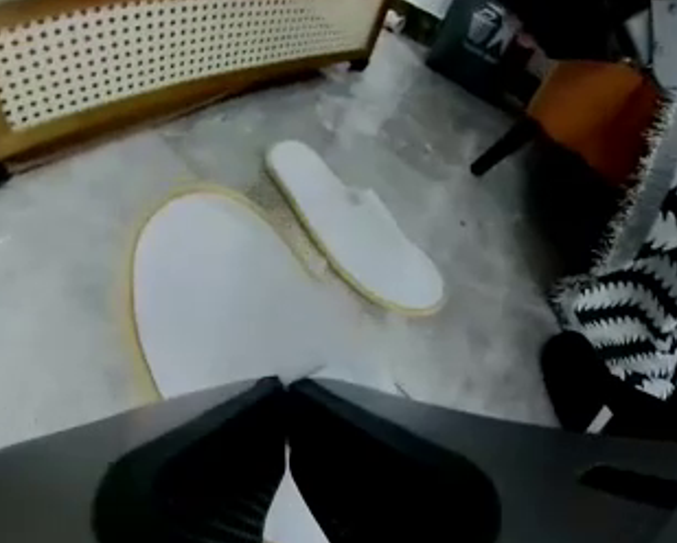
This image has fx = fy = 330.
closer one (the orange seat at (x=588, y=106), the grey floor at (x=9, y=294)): The grey floor
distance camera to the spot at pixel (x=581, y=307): 45 centimeters
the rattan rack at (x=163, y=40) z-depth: 25 centimeters
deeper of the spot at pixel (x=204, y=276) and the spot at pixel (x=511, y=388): The spot at pixel (x=511, y=388)
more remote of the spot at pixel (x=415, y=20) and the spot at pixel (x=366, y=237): The spot at pixel (x=415, y=20)
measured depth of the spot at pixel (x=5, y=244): 22 centimeters
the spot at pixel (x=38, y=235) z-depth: 23 centimeters
